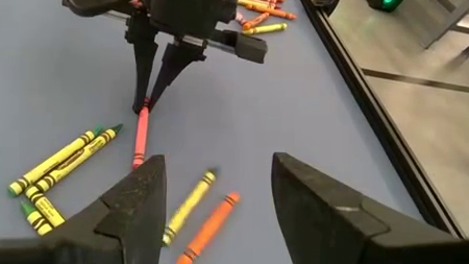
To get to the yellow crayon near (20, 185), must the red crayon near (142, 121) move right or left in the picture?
Left
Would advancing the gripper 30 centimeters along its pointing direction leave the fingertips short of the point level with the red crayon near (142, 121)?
No
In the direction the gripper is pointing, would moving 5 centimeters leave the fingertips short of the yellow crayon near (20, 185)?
Yes
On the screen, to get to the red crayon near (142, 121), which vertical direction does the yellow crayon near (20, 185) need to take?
Up
